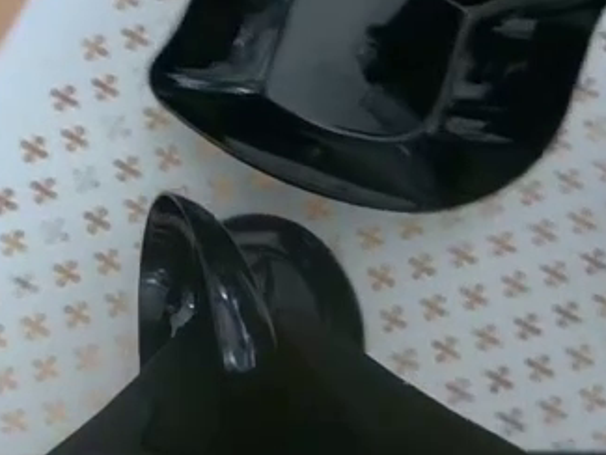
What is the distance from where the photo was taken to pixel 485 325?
0.165m

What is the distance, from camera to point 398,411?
7.0 centimetres

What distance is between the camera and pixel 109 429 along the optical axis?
59 mm

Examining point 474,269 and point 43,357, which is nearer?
point 43,357

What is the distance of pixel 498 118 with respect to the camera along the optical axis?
0.148 meters

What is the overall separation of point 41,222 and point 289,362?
0.088 m

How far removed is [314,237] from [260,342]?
6.2 cm

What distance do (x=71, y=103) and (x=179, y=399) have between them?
4.23 inches

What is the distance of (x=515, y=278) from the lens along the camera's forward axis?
168 mm

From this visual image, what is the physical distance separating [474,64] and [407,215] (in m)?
0.040

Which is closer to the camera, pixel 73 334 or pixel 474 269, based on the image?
pixel 73 334

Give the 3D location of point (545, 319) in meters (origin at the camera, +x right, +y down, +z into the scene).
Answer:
(0.061, 0.024, 0.168)

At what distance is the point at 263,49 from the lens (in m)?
0.141

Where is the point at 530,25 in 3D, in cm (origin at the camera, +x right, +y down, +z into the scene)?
(5.2, -4.8, 15.2)

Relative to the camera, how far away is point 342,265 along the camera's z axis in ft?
0.525

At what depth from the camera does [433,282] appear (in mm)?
164

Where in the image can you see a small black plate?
[198, 280]

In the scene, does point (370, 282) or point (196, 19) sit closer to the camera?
point (196, 19)
